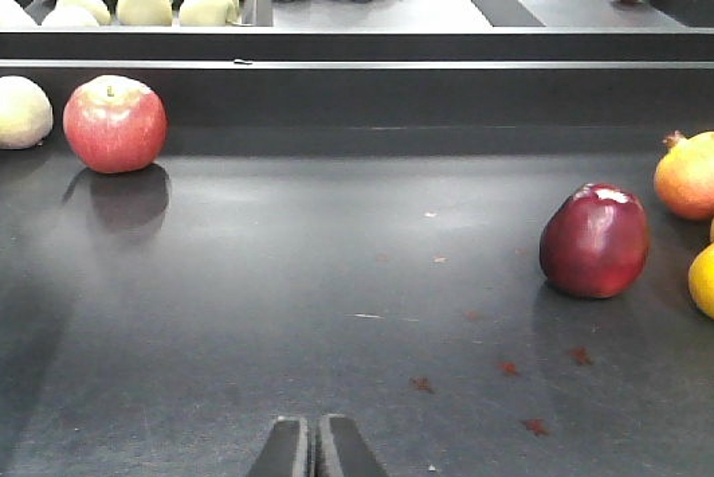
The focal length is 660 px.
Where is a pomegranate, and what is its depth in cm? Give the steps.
Location: (701, 176)
Edges: (697, 135), (697, 219)
Apparent size = 219 - 135 = 84 px
Physical size ~ 7.6 cm
Distance from the camera = focal length * physical size / apparent size = 660 * 7.6 / 84 = 59.7 cm
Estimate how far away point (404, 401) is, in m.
0.445
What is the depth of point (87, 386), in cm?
45.3
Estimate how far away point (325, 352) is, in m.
0.482
